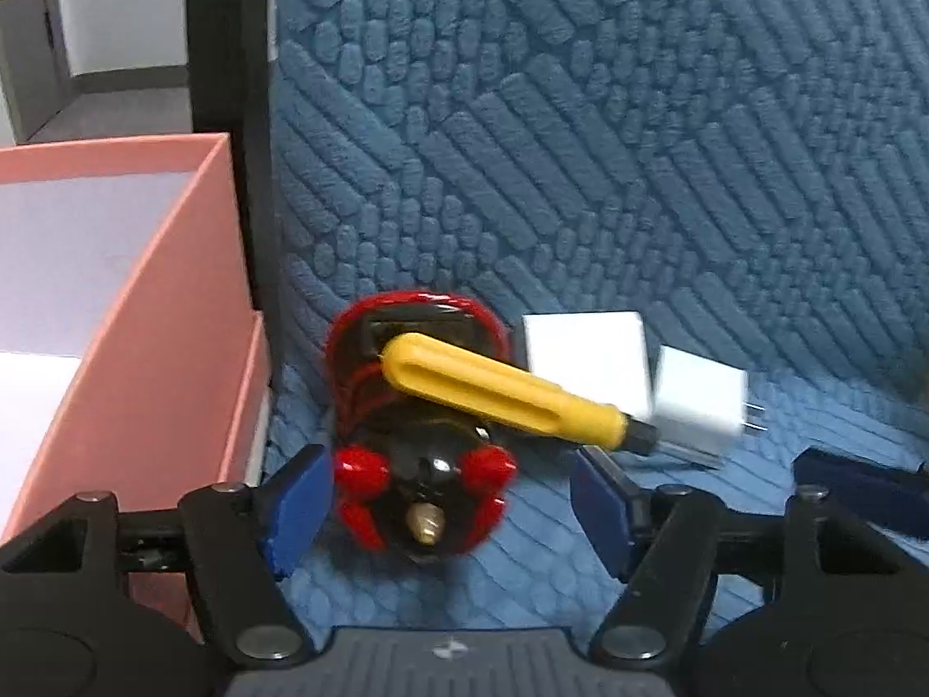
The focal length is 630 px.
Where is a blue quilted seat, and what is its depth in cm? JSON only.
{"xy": [833, 411], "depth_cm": 29.8}
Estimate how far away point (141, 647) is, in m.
0.057
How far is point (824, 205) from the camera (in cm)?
24.6
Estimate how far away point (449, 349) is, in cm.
21.9
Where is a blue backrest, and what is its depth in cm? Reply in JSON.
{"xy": [660, 86], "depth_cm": 22.0}
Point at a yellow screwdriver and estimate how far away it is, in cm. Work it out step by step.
Pixel: (504, 395)
Endpoints: (539, 434), (556, 384)
Size in the image = √((556 − 539)² + (434 − 384)²) = 53 px
Real size ≈ 2.0 cm
Distance = focal length × real size / size in the image = 630 × 2.0 / 53 = 23.8 cm
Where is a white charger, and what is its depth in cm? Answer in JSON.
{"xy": [697, 411], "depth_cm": 26.4}
